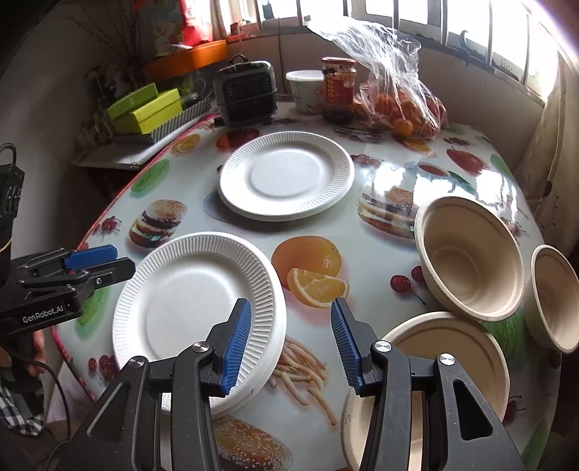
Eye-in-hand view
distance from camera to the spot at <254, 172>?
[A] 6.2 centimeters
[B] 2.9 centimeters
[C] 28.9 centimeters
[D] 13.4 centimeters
[C] 28.9 centimeters
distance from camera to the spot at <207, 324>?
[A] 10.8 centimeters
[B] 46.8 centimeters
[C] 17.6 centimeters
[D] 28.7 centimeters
[C] 17.6 centimeters
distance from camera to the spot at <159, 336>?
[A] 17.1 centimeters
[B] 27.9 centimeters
[A] 17.1 centimeters
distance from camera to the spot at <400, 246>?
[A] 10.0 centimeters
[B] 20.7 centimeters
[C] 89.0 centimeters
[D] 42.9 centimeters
[B] 20.7 centimeters
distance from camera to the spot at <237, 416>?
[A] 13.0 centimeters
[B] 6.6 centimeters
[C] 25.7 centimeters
[A] 13.0 centimeters
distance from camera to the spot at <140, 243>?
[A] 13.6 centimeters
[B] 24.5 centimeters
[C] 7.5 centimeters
[B] 24.5 centimeters
